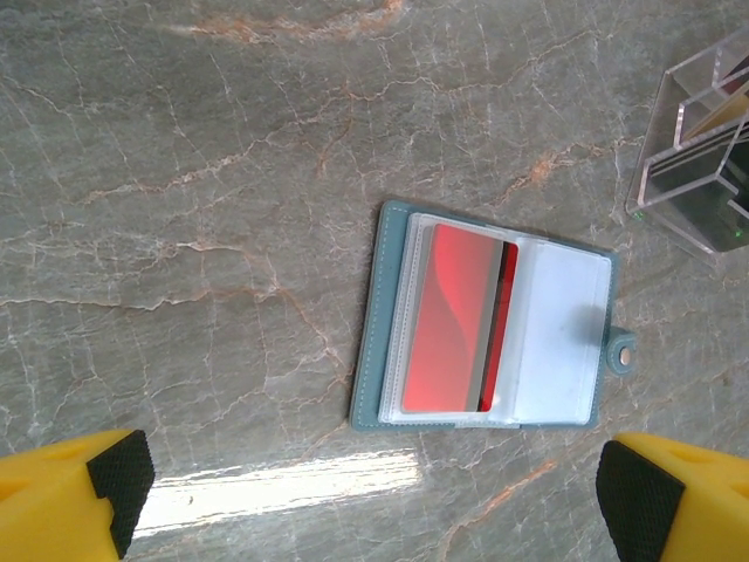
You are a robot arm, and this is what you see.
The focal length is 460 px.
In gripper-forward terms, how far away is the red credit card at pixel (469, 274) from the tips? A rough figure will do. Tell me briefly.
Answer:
Estimated 0.13 m.
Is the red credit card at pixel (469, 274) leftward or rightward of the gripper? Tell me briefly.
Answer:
Right!
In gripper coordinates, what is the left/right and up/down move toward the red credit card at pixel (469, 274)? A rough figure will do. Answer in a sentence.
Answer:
Shift 0.04 m to the right and 0.02 m down.
